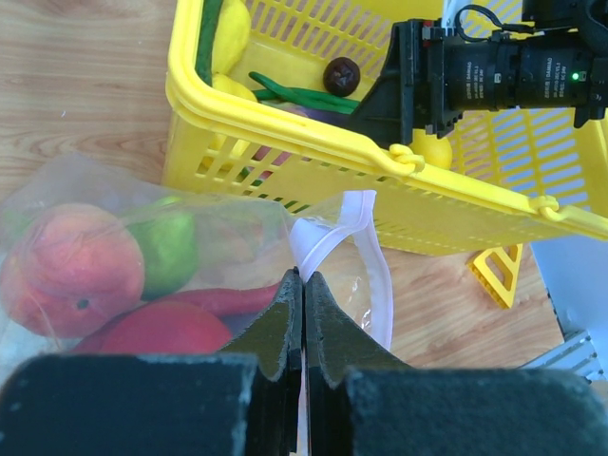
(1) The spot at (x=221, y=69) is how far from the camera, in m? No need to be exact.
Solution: 0.45 m.
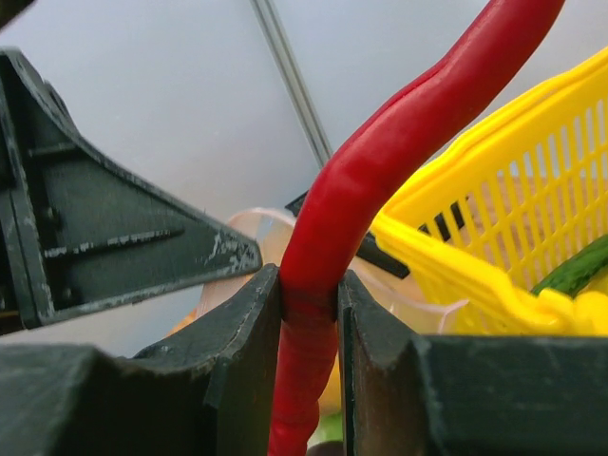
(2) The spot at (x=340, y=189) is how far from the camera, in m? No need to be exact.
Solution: 0.11 m.
